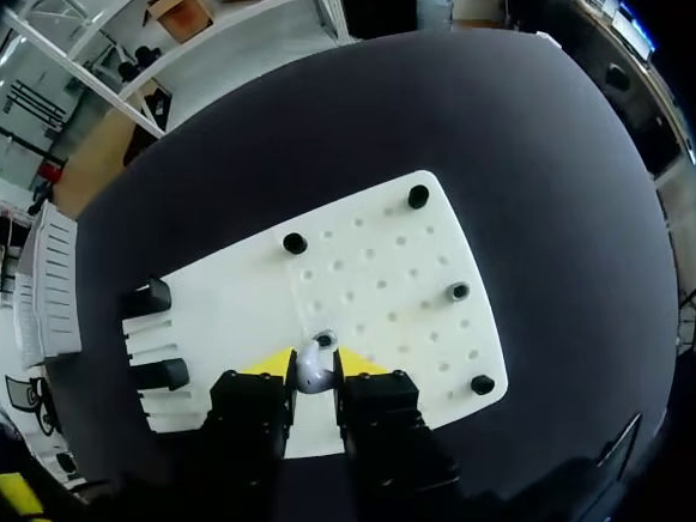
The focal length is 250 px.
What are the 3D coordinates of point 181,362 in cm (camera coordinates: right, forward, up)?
(-11.9, 14.4, -7.5)

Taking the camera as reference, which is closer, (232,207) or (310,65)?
(232,207)

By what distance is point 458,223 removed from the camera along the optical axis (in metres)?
0.15

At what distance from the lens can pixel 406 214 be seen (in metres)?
0.15

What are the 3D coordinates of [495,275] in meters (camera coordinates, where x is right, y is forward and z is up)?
(0.096, 0.144, -0.010)

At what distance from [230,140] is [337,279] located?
0.524ft

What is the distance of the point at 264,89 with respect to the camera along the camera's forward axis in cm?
20.1

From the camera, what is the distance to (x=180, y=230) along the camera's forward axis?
181 millimetres

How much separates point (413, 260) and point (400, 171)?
0.06 meters

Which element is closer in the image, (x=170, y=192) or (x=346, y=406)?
(x=346, y=406)

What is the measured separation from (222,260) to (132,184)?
0.628 ft

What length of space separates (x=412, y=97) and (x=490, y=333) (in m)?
0.19

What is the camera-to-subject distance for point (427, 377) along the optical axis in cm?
13.5

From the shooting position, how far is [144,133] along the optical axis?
106.5cm

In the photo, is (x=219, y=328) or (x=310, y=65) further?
(x=310, y=65)

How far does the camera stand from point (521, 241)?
145 mm

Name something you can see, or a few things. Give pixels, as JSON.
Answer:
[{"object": "small white earbud", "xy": [310, 371]}, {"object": "grey ringed peg", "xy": [324, 338]}]

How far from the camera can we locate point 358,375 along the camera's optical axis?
88 mm
